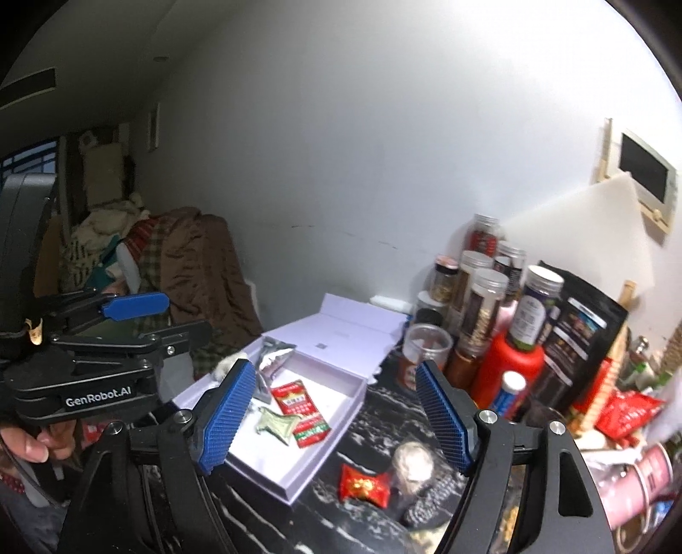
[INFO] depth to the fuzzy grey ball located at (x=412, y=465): 0.29m
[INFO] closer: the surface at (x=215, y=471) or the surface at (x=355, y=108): the surface at (x=215, y=471)
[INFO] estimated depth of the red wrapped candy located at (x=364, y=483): 0.26m
